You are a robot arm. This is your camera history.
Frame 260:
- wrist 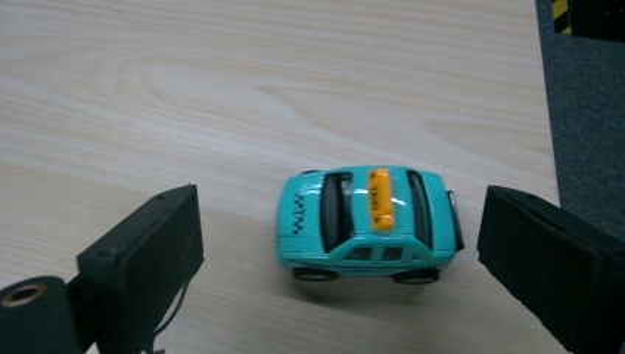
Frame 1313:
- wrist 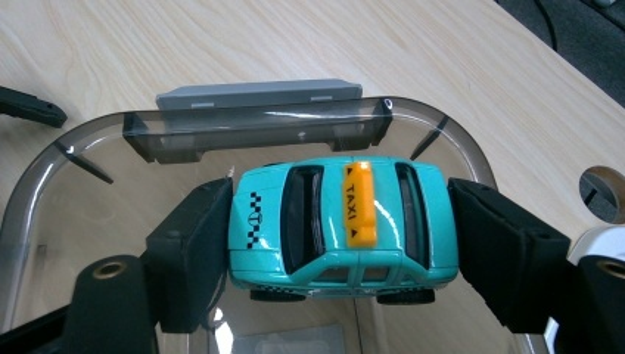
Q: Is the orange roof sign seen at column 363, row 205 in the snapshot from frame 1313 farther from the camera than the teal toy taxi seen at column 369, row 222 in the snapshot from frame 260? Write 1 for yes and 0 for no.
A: 0
